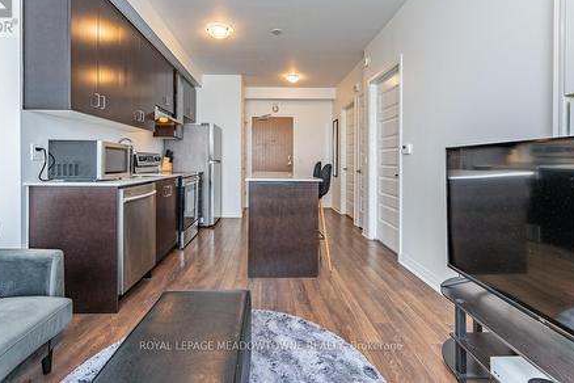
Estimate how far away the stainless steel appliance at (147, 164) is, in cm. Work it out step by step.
Opposite edges: (133, 160), (161, 160)
True size: about 34.7 cm
Size in pixels = 161 - 133 = 28 px
Focal length: about 350 px
Depth = focal length * true size / size in pixels = 350 * 34.7 / 28 = 433.8 cm
